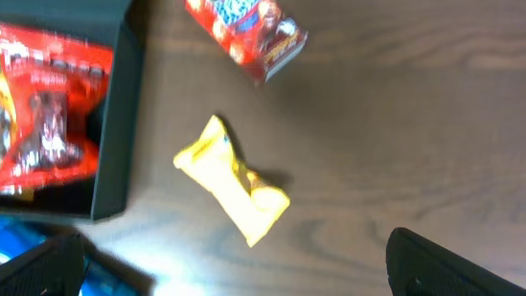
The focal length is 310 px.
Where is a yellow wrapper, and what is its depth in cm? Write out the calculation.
Pixel: (255, 202)
Endpoints: (196, 142), (273, 224)
Span in the image = sqrt((273 - 196)**2 + (224 - 142)**2) = 112 px
Real span ~ 11.6 cm
Distance = focal length * real span / span in the image = 310 * 11.6 / 112 = 32.1 cm
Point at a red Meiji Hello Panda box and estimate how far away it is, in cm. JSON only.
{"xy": [259, 34], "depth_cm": 32.4}
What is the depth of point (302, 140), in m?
0.348
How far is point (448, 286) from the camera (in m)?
0.064
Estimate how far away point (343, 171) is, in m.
0.344
